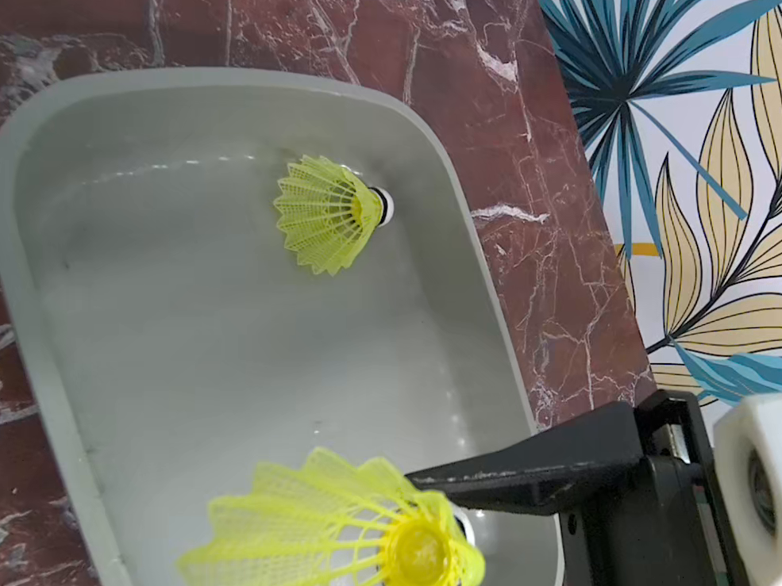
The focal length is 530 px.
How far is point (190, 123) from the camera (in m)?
0.270
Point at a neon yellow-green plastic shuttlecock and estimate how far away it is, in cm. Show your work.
Location: (333, 212)
Endpoints: (279, 188), (366, 243)
Apparent span = √((366 − 279)² + (243 − 188)²) = 103 px
True span ≈ 6.2 cm
Distance = focal length × true span ÷ apparent span = 530 × 6.2 ÷ 103 = 31.9 cm
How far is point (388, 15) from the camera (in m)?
0.445
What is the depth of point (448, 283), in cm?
39.3
